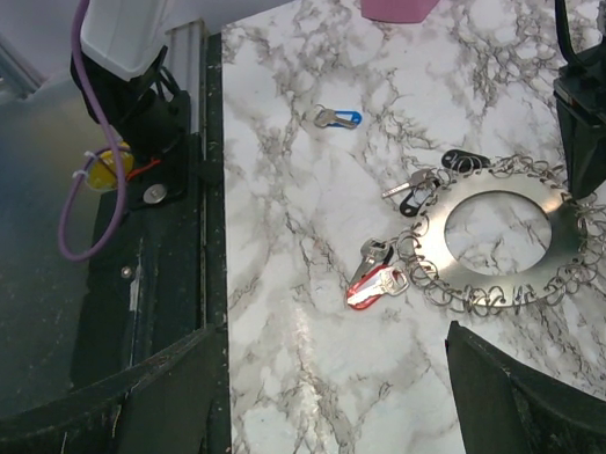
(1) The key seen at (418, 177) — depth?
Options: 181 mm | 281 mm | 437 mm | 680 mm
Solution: 437 mm
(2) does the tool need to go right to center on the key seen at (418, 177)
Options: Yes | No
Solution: Yes
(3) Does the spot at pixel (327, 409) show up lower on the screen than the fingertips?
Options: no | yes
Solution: yes
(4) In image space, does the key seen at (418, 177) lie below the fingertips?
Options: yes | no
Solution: no
